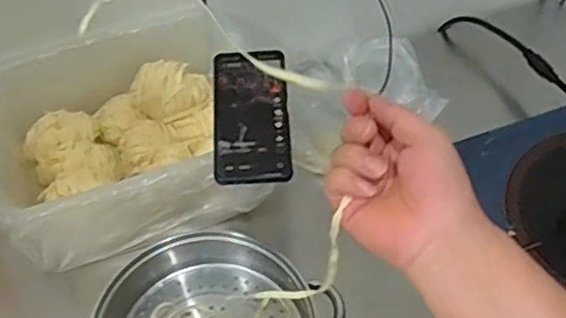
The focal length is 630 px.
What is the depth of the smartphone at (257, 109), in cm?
64.6
